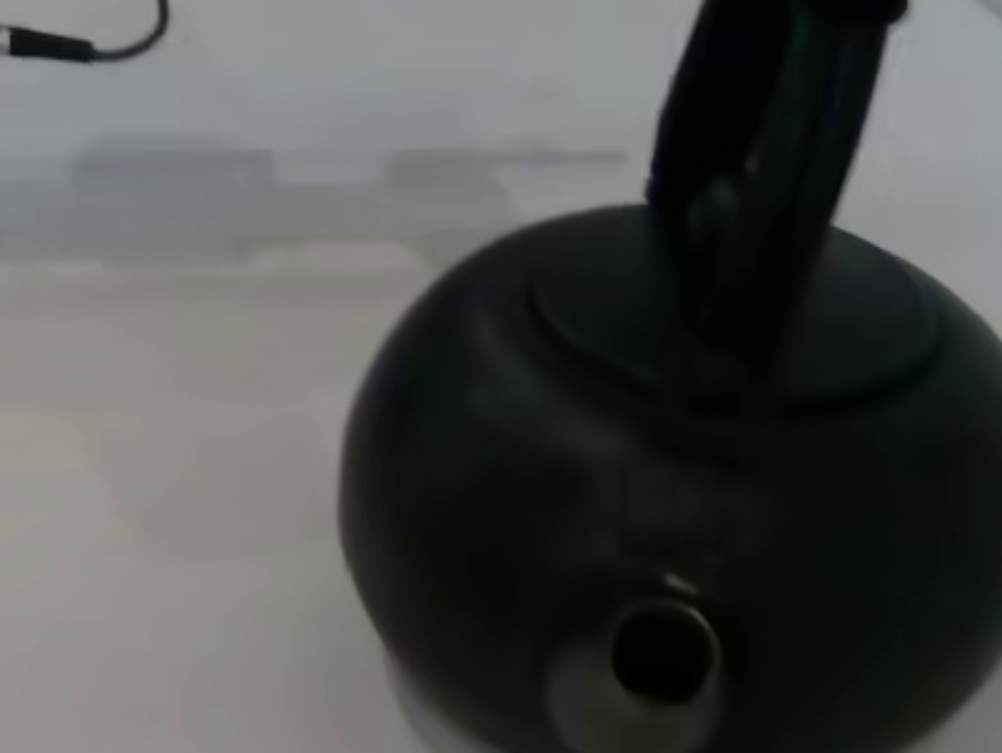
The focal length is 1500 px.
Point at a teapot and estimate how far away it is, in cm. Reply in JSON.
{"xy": [694, 494], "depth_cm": 24.0}
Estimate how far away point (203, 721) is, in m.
0.310
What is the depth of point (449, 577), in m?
0.263
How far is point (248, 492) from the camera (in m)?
0.372
